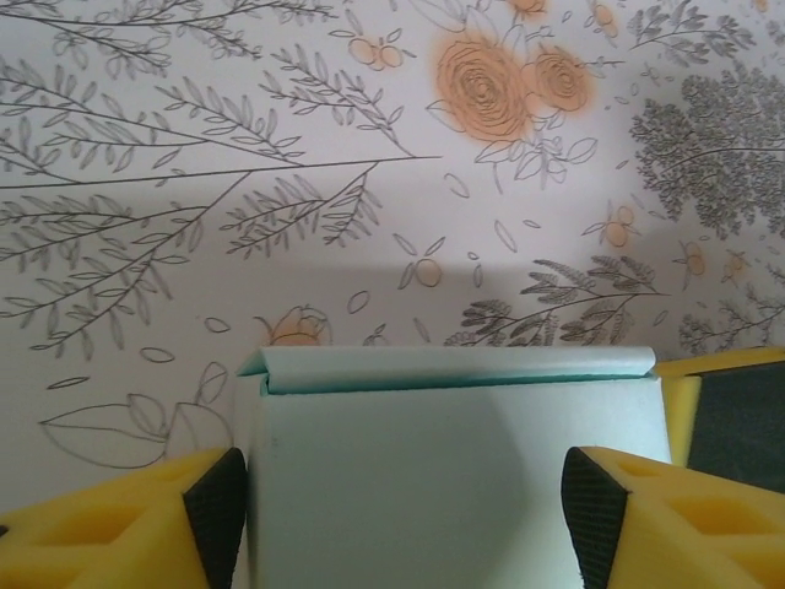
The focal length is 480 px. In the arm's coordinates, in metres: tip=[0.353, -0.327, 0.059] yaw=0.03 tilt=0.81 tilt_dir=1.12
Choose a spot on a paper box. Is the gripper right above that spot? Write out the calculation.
Paper box: at (405, 465)
Spot straight below the gripper: (405, 470)
Gap right in the image ~ -0.002 m
Gap up in the image ~ 0.001 m
Image right, in the arm's axes = (cos(yaw), sin(yaw)) = (cos(0.03), sin(0.03)) = (1.000, 0.030)
Image up, in the arm's axes = (-sin(yaw), cos(yaw)) = (-0.030, 1.000)
Move = gap right * image right + gap up * image up = -0.002 * (1.000, 0.030) + 0.001 * (-0.030, 1.000) = (-0.002, 0.001) m
Target = tip + move = (0.353, -0.327) + (-0.002, 0.001) = (0.351, -0.326) m
Distance to move = sqrt((-0.002)**2 + 0.001**2) = 0.002 m
Lined up (within 0.02 m)? 0.002 < 0.02, so yes
